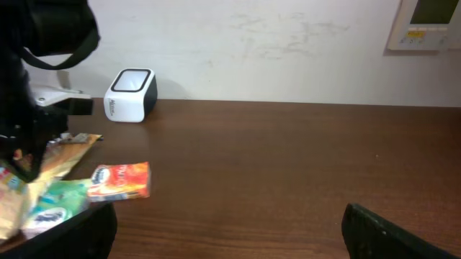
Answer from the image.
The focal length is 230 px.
If a vertical line through the gripper splits the frame and I delete the piece holding the orange packet near (120, 182), is it the right or left piece that gets deleted? Left.
Would the orange packet near (120, 182) sit on the left once the photo is rotated through 180 degrees? No.
